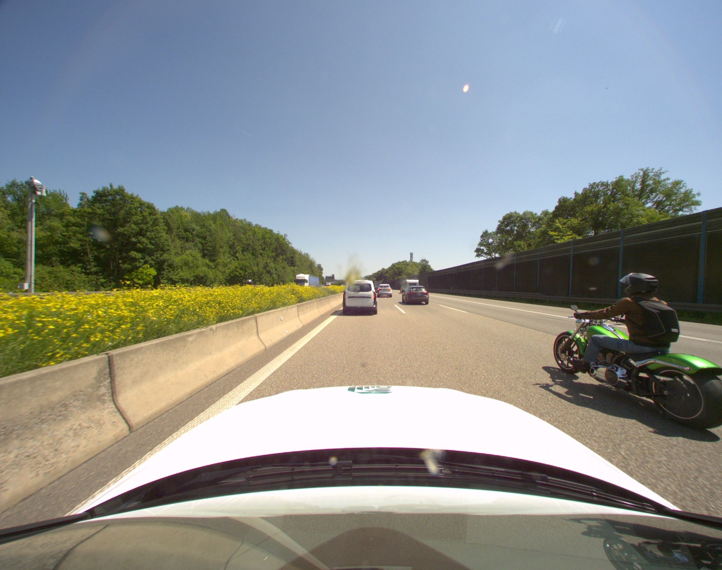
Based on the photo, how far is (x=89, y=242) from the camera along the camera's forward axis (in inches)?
1133

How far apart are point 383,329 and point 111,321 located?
708 centimetres

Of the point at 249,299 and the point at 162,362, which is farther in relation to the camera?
the point at 249,299

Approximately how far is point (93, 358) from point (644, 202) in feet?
220

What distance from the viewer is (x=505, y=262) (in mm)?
30940

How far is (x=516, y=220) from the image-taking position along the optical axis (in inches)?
2544

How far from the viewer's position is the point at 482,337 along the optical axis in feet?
25.2

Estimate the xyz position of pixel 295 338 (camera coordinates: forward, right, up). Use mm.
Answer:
(7699, -2015, -1544)

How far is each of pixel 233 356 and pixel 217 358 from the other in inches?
15.4

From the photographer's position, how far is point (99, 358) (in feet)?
8.84

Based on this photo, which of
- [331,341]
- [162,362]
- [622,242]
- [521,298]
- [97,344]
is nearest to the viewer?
[97,344]

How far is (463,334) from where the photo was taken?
811 cm

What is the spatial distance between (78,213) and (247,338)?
37.0 m

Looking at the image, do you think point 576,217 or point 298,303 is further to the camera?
point 576,217

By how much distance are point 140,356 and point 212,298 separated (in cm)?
239

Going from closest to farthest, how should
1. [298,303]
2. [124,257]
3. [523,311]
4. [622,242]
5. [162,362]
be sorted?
[162,362] → [298,303] → [523,311] → [622,242] → [124,257]

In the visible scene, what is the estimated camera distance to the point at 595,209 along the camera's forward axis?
145 ft

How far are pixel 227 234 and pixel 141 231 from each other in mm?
51736

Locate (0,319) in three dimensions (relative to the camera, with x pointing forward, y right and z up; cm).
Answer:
(242, -328, -32)

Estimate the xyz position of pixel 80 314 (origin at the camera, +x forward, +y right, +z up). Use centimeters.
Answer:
(283, -299, -32)

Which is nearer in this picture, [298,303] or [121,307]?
[121,307]

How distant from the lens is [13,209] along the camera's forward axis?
47.4 metres

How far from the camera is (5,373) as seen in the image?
2.32 meters
